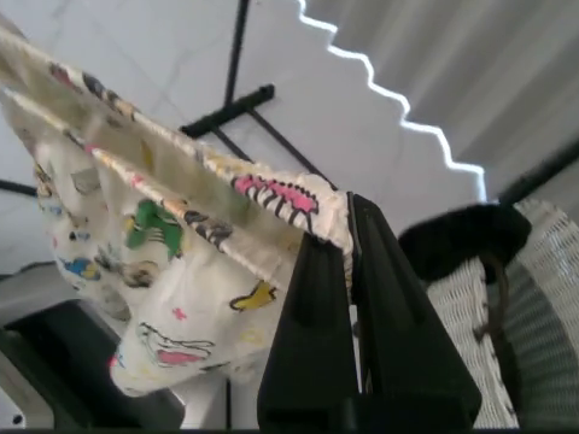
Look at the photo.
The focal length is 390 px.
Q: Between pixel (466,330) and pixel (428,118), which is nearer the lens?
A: pixel (466,330)
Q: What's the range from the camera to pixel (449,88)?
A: 1.27 m
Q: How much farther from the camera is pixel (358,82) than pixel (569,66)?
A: 0.45 m
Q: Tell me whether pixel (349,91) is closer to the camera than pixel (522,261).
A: no
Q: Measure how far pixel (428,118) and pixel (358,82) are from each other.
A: 0.29 m
